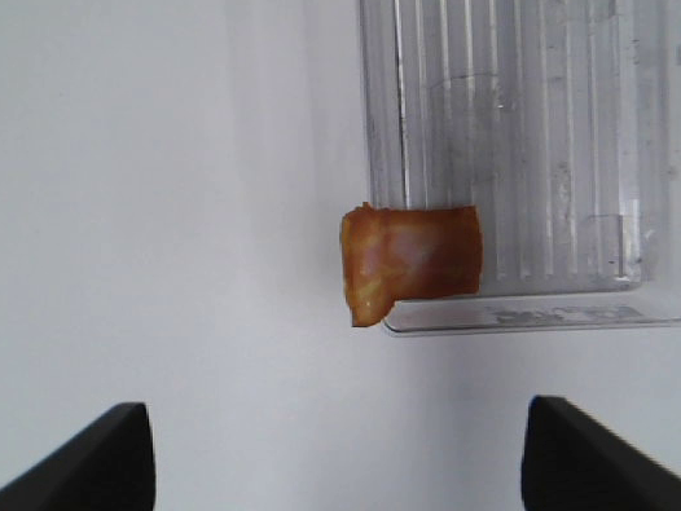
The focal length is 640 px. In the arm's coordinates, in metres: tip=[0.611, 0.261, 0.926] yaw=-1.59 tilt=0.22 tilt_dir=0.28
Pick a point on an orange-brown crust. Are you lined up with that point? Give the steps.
Orange-brown crust: pixel (400, 254)
Spot straight below the gripper: (351, 319)
Gap right in the image ~ 0.022 m
Gap up in the image ~ 0.015 m
Image right, in the arm's axes = (cos(yaw), sin(yaw)) = (cos(-1.59), sin(-1.59)) = (-0.019, -1.000)
Image up, in the arm's axes = (-sin(yaw), cos(yaw)) = (1.000, -0.019)
Move = gap right * image right + gap up * image up = 0.022 * (-0.019, -1.000) + 0.015 * (1.000, -0.019) = (0.015, -0.022) m
New position = tip + move = (0.611, 0.261) + (0.015, -0.022) = (0.626, 0.239) m
Length of the move = sqrt(0.015**2 + (-0.022)**2) = 0.027 m
Lined up (within 0.02 m)? 0.027 >= 0.02, so no
